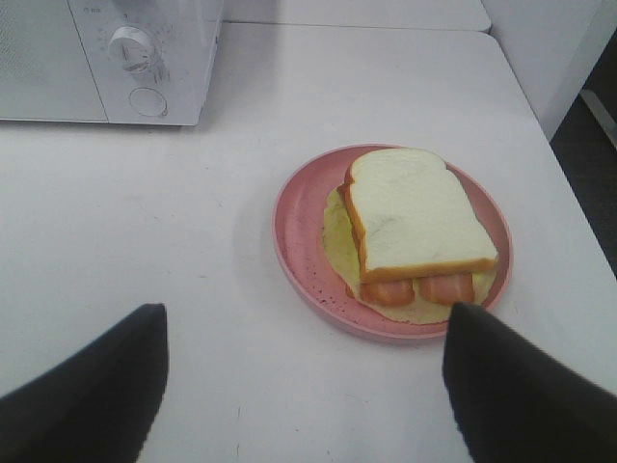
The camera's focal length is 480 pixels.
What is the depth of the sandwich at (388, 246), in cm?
40.9
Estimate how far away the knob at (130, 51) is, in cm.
43.2
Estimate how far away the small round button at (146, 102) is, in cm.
46.7
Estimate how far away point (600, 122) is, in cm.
177.8
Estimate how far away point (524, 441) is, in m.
0.085
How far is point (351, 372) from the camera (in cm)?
36.5
